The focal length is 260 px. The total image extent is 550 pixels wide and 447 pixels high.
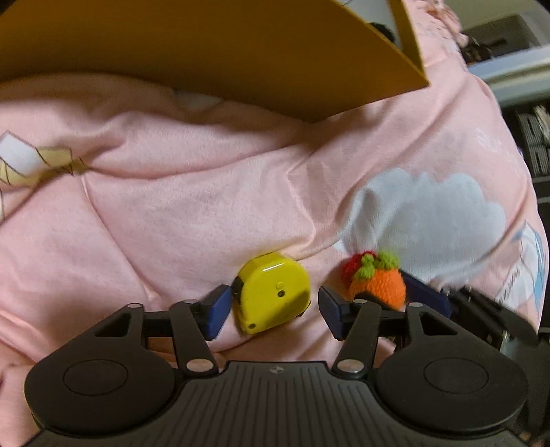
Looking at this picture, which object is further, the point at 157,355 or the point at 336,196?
the point at 336,196

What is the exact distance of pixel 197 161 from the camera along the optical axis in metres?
0.131

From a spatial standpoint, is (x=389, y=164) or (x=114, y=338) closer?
(x=114, y=338)

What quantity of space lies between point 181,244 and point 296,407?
0.098 m

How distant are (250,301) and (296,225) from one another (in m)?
0.057

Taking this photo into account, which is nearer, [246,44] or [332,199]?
[246,44]

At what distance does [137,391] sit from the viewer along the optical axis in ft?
0.150

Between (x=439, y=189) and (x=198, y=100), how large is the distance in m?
0.177

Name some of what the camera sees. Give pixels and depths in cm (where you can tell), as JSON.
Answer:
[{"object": "yellow tape measure", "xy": [273, 291]}, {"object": "pink quilt", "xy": [171, 213], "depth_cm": 12.2}]

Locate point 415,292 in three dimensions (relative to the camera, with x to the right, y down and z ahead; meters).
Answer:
(0.108, 0.048, 0.176)

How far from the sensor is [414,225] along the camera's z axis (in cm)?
17.1

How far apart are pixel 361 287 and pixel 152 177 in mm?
152

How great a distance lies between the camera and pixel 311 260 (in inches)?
7.05

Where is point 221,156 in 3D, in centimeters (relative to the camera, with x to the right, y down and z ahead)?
(-3.2, -4.2, 14.1)

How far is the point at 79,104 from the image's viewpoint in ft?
0.286

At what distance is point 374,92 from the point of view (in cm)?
12.4

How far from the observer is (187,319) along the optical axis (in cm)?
8.4

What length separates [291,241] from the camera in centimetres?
16.4
